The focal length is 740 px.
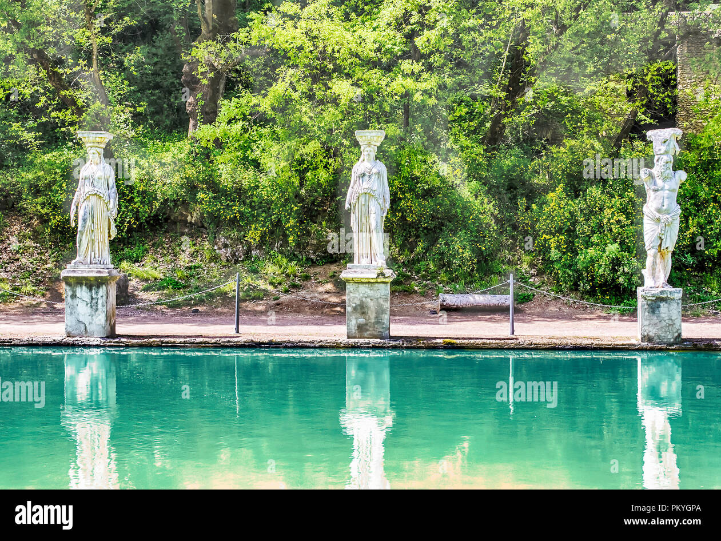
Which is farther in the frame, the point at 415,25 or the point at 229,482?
the point at 415,25

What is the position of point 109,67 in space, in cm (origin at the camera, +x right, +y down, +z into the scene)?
(-759, -615, 2244)

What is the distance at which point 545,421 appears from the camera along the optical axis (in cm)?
679

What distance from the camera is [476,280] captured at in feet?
61.2

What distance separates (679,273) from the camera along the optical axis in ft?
58.6

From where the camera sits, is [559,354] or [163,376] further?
[559,354]

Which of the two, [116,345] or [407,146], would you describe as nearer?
[116,345]

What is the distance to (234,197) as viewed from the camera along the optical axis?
1980 cm

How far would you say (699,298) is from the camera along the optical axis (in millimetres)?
17418

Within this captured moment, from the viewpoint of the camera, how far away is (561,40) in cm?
1799

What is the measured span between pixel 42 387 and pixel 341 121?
1058cm

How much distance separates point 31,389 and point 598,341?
307 inches

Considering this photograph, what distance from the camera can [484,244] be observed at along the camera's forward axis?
61.3 ft

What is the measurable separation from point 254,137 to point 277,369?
33.1 ft

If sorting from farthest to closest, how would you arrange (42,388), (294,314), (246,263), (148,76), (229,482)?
1. (148,76)
2. (246,263)
3. (294,314)
4. (42,388)
5. (229,482)

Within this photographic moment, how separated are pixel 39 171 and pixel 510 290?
13.7 m

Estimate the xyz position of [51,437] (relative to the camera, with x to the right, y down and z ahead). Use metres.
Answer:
(-2.55, 1.38, 6.12)

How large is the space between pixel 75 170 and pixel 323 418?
14.7 meters

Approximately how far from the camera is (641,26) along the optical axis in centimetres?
1788

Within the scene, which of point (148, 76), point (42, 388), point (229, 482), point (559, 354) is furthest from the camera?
point (148, 76)

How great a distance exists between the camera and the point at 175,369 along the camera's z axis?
962 cm

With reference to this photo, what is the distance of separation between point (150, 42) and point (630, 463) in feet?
77.0

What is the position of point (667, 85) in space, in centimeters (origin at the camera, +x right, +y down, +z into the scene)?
(799, -481, 1936)
